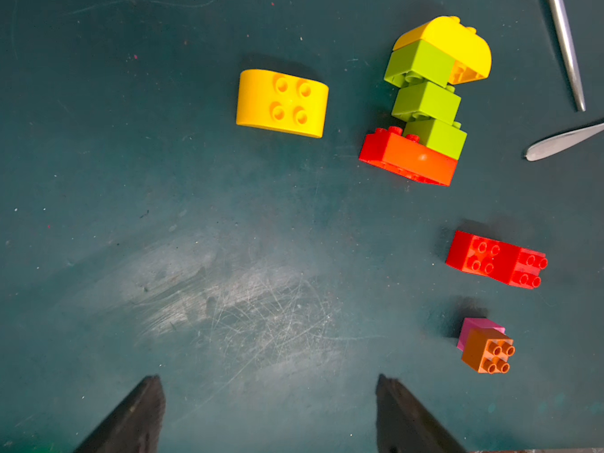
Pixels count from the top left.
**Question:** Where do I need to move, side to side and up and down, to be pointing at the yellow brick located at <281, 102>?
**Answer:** right by 6 millimetres / up by 67 millimetres

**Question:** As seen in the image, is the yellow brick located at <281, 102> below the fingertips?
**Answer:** no

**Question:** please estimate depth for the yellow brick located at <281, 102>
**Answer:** about 195 millimetres

